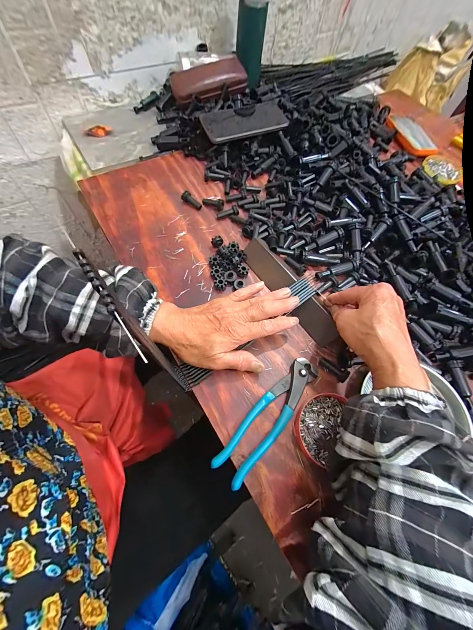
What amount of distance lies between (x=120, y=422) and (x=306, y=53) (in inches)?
44.39

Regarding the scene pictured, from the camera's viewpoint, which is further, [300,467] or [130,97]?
[130,97]

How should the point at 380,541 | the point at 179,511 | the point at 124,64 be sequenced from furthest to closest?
the point at 124,64 → the point at 179,511 → the point at 380,541

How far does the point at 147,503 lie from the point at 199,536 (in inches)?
3.68

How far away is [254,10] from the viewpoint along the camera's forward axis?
481 mm

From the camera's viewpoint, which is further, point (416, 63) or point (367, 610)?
point (416, 63)

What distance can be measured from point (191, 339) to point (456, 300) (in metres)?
0.379

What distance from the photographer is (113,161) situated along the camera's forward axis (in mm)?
486

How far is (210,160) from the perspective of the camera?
484 millimetres

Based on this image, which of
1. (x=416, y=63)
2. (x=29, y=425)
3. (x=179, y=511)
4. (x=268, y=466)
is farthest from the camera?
(x=416, y=63)

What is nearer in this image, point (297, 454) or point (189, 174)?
point (297, 454)

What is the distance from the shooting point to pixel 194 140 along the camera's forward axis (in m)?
0.478

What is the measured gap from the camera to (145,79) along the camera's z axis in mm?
566

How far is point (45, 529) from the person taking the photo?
16.2 cm

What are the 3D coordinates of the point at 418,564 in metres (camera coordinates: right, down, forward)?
(0.109, 0.149, 0.144)

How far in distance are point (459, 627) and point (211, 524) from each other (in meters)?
0.329

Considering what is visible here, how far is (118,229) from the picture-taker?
0.400 metres

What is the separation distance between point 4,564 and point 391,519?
23.7 cm

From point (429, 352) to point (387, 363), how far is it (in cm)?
17.2

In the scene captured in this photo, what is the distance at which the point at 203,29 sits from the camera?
559 millimetres

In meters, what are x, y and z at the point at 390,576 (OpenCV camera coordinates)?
(0.095, 0.162, 0.150)

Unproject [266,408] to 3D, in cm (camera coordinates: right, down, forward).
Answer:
(3.6, 11.3, 29.4)

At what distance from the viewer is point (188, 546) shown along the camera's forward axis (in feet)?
1.188
